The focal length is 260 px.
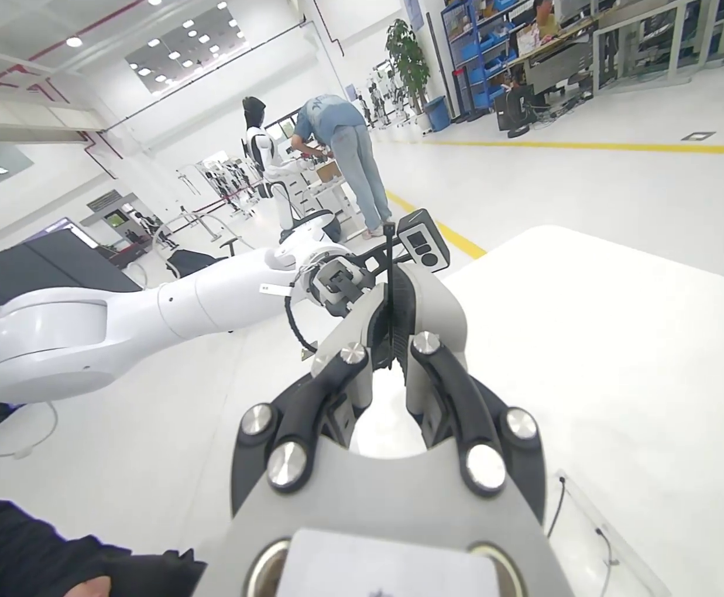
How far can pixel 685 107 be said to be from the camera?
1.680 m

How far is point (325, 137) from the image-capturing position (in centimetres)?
186.9

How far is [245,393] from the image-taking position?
179.9 cm

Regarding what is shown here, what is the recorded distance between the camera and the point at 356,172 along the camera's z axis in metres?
1.998

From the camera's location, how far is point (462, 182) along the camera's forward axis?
8.576 ft

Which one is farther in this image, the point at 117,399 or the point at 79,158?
the point at 79,158

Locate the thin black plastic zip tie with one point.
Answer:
[389, 243]

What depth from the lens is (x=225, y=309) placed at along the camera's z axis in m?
0.350

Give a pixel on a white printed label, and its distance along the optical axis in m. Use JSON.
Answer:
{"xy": [389, 571], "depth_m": 0.048}

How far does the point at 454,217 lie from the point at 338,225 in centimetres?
127.5

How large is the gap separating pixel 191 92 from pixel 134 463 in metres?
6.056

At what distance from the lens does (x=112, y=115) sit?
504.3 centimetres

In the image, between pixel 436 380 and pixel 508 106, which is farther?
pixel 508 106

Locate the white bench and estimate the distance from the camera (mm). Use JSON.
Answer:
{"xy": [578, 342], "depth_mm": 362}

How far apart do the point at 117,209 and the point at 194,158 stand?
168.5cm

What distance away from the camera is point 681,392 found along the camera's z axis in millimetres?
269

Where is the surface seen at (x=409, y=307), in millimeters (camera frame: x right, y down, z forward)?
(19, 3, 99)

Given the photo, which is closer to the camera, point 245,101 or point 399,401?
point 399,401

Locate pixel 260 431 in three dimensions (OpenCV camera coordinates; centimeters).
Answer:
(-2.6, 3.4, 7.4)

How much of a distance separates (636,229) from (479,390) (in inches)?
72.42
